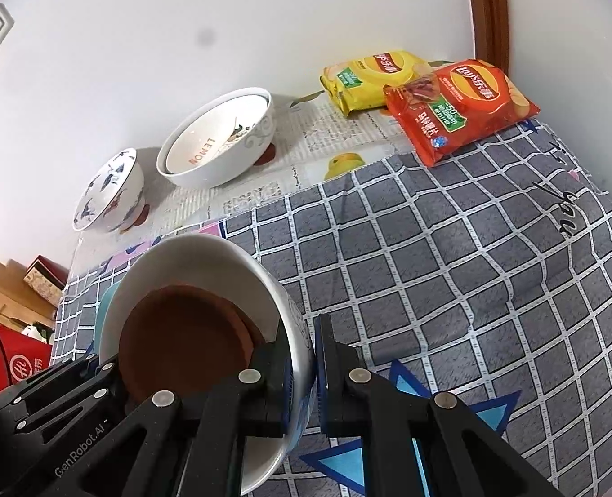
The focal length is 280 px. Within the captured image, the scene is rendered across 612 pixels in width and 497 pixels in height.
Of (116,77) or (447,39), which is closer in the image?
(116,77)

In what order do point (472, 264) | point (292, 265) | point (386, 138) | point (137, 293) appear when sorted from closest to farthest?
point (137, 293)
point (472, 264)
point (292, 265)
point (386, 138)

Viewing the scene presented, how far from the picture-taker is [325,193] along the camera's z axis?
0.304m

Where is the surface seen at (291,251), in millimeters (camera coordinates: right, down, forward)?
(-15, 3, 283)

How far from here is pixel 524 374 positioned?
0.151 metres

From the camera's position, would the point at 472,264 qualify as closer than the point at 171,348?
No

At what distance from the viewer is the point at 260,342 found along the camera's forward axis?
111 mm

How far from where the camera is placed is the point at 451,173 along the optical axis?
269 millimetres

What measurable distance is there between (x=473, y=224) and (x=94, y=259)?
603 mm

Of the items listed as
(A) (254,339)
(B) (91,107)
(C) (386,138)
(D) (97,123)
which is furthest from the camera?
(D) (97,123)

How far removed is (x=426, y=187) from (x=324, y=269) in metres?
0.135

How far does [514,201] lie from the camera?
219mm

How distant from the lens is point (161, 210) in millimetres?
412

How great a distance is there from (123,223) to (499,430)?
0.566 metres

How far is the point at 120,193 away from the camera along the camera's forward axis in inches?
13.84

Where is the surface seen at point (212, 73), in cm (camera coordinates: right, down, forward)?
(-15.7, -29.6, 38.1)

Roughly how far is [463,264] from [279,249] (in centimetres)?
18.3

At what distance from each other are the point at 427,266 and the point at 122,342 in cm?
23.3

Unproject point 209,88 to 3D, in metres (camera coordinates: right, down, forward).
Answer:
(-0.167, -0.277, 0.402)

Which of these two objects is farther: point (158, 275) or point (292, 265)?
point (292, 265)

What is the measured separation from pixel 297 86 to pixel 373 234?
0.331 m

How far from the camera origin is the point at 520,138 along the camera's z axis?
259mm

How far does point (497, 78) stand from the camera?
23.5 cm
